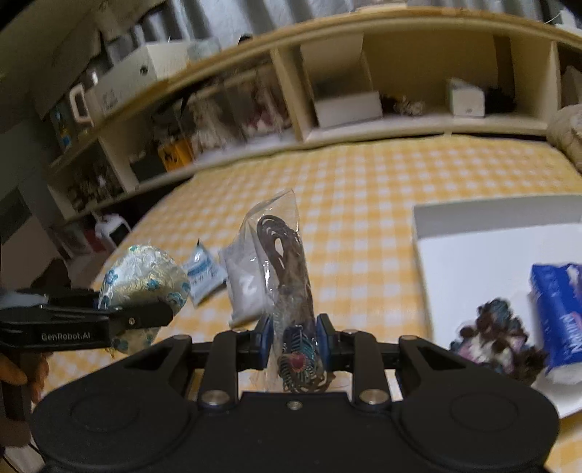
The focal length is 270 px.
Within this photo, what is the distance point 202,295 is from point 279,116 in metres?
0.520

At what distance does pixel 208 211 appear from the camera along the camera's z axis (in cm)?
53.9

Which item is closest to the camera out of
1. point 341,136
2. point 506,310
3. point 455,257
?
point 506,310

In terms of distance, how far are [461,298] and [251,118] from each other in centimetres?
69.7

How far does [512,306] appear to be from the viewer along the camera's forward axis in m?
0.221

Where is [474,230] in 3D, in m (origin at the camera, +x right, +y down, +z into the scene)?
(0.238, -0.030, 0.308)

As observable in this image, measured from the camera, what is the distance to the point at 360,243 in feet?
1.201

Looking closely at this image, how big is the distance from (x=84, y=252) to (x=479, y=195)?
185.1 cm

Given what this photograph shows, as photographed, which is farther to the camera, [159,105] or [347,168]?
[159,105]

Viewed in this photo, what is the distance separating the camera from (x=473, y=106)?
0.503 metres

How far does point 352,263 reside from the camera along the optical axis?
1.137 ft

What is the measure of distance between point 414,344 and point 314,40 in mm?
664

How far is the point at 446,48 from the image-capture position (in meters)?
0.535

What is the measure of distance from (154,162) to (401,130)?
2.602ft

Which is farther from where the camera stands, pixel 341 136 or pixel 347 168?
pixel 341 136

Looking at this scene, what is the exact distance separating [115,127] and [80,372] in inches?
33.79

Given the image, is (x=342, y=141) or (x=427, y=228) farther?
(x=342, y=141)

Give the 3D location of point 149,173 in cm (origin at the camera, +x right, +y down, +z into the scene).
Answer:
(-54.0, -28.9, 85.5)

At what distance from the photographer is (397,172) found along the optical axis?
458 millimetres

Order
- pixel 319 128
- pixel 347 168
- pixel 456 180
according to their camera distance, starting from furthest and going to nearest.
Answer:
pixel 319 128
pixel 347 168
pixel 456 180

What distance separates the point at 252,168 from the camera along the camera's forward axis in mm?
638

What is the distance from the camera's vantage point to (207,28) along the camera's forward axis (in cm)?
67.3

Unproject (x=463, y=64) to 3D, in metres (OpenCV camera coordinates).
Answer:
(0.499, -0.565, 0.551)
